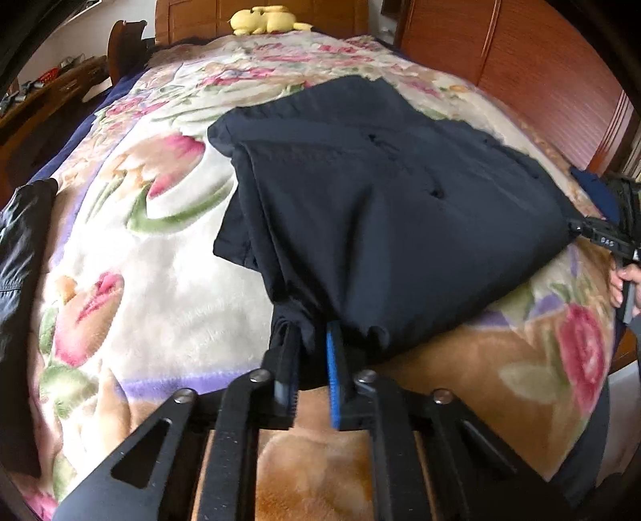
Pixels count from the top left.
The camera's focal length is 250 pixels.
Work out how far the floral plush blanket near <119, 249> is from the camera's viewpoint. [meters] roughly 0.153m
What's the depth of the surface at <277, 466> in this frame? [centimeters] roughly 8.5cm
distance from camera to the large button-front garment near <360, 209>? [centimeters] roughly 14.3cm
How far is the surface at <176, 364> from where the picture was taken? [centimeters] roughly 11.4cm
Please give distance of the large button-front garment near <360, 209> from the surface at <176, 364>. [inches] roughly 5.5in
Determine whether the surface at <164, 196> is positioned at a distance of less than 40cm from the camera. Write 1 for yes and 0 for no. 1
